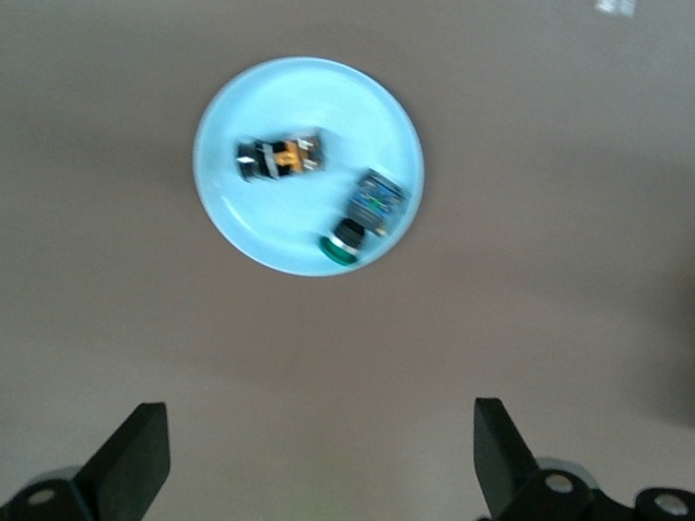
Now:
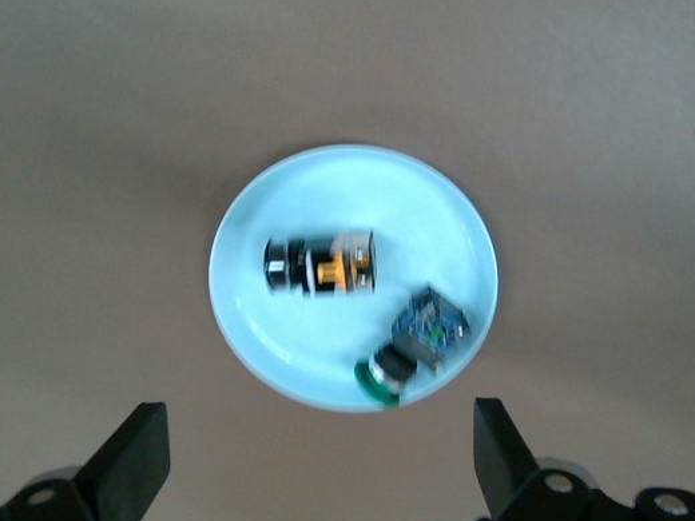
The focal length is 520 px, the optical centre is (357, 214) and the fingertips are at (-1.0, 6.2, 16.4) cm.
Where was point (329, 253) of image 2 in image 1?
[284, 142]
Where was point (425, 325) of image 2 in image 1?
[366, 196]
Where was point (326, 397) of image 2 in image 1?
[301, 266]
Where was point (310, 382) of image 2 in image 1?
[288, 256]
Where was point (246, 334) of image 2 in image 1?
[233, 224]
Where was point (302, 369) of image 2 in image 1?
[280, 246]
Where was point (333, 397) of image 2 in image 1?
[307, 266]
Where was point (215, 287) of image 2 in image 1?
[203, 188]
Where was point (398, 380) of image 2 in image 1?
[354, 245]
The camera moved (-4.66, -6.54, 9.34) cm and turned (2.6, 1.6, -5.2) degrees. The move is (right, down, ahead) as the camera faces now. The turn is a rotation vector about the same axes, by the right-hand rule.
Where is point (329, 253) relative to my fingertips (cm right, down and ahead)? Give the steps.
Same point in image 1: (284, 142)
Lens distortion: small
Corrected for the turn = (284, 142) rotated by (-2.6, -1.6, 5.2) degrees = (275, 159)
Disparity in y = 159 − 253 = -94 px
Pixels from centre = 159 − 214 = -55 px
Depth = (focal length × move down − pixels from centre × move ahead) ÷ disparity = (520 × (-6.54) − (-55) × 9.34) ÷ (-94) = (-3400.8 − (-513.7)) ÷ (-94) = -2887.1 ÷ (-94) = 30.7 cm
Right of the camera = (x − centre x) × depth ÷ focal length = (329 − 357) × 30.7 ÷ 520 = -1.7 cm
Down from the camera = (y − centre y) × depth ÷ focal length = (253 − 214) × 30.7 ÷ 520 = 2.3 cm
From the fingertips = (right, down, depth) − fingertips = (-1.7, 2.3, 30.7) − (-1.0, 6.2, 16.4) = (-0.7, -3.9, 14.3) cm
Is that point where the fingertips would close? no
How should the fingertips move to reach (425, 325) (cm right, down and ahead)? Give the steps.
Same point in image 1: (366, 196)
Lens distortion: small
Corrected for the turn = (366, 196) rotated by (-2.6, -1.6, 5.2) degrees = (352, 220)
Disparity in y = 220 − 325 = -105 px
Pixels from centre = 220 − 214 = 6 px
Depth = (focal length × move down − pixels from centre × move ahead) ÷ disparity = (520 × (-6.54) − 6 × 9.34) ÷ (-105) = (-3400.8 − 56.04) ÷ (-105) = -3456.84 ÷ (-105) = 32.9 cm
Right of the camera = (x − centre x) × depth ÷ focal length = (425 − 357) × 32.9 ÷ 520 = 4.3 cm
Down from the camera = (y − centre y) × depth ÷ focal length = (325 − 214) × 32.9 ÷ 520 = 7.0 cm
From the fingertips = (right, down, depth) − fingertips = (4.3, 7.0, 32.9) − (-1.0, 6.2, 16.4) = (5.3, 0.8, 16.5) cm
Is that point where the fingertips would close? no
